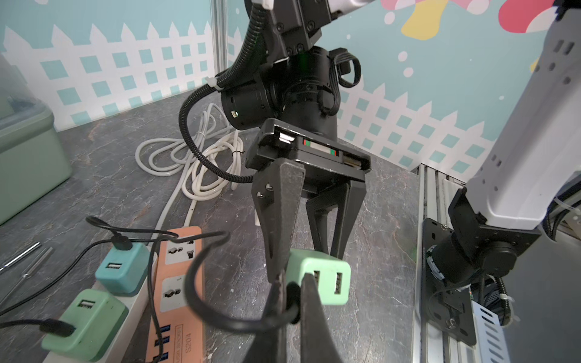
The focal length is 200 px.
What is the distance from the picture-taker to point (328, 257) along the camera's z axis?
0.461 feet

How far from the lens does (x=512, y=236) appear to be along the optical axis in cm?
24.3

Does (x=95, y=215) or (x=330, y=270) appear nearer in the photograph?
(x=330, y=270)

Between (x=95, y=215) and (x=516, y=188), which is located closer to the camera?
(x=516, y=188)

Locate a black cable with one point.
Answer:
(188, 288)

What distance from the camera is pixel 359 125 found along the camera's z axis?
61.8 centimetres

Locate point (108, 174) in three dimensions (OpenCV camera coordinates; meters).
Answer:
(-0.326, -0.003, 0.356)

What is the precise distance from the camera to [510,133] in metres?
0.22

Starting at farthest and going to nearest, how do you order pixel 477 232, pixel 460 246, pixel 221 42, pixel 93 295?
pixel 221 42 > pixel 460 246 > pixel 477 232 > pixel 93 295

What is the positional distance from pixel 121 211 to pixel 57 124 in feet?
1.01

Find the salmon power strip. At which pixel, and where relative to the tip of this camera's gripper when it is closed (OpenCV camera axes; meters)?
(176,273), offset (-0.139, 0.057, 0.146)

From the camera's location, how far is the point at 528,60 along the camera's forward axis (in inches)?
15.45

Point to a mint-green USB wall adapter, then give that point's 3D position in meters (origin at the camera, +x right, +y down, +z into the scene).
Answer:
[330,269], at (0.024, 0.057, 0.132)

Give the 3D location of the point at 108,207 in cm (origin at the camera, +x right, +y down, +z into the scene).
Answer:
(-28.7, 4.6, 31.4)

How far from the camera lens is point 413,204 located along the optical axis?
0.45 metres

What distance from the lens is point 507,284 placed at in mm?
349

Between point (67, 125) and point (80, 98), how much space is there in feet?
0.20

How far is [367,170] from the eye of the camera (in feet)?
0.60

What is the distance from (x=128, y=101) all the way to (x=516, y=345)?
2.927 ft

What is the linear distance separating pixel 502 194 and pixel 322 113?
223mm
